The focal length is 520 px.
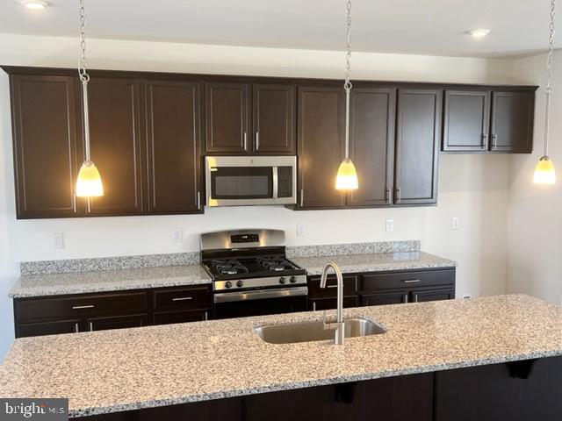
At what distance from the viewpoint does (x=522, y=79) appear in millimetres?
4664

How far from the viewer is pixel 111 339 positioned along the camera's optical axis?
2.35m

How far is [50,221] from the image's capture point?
3820 millimetres

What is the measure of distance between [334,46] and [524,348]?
278 centimetres

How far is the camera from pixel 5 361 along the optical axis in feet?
6.88

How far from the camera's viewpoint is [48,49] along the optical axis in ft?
12.2

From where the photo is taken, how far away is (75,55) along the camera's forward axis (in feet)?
12.4

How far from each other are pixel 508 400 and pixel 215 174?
7.80 ft

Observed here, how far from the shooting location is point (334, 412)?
86.2 inches

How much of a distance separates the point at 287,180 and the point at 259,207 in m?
0.43

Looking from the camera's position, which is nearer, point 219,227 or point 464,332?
point 464,332

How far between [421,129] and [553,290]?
1784 millimetres

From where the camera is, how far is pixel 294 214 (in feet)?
14.3

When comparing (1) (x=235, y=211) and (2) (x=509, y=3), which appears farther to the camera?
(1) (x=235, y=211)

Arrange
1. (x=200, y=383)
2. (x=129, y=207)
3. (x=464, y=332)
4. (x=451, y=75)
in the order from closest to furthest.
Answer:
(x=200, y=383)
(x=464, y=332)
(x=129, y=207)
(x=451, y=75)

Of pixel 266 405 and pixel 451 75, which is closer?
pixel 266 405

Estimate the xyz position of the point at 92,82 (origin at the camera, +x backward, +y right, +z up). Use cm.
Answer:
(-353, -129, 88)

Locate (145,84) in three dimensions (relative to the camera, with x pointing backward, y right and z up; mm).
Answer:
(-3635, -957, 889)

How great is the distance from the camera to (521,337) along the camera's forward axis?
94.0 inches

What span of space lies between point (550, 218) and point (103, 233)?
3688 mm

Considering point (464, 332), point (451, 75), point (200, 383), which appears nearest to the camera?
point (200, 383)

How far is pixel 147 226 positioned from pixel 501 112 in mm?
3124

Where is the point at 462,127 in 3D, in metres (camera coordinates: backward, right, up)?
(-4.35, 1.53, 0.70)
